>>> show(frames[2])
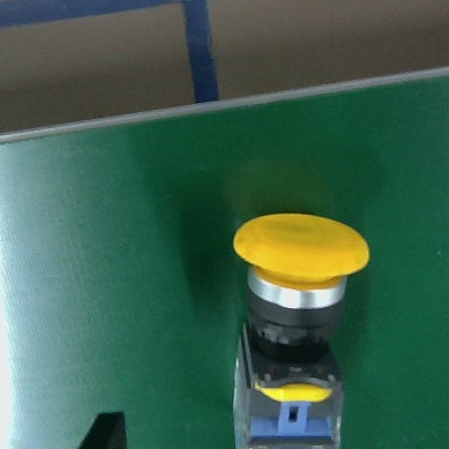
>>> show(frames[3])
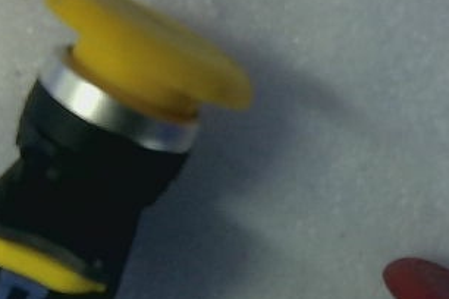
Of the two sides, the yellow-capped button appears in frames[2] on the right.
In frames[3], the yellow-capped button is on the left.
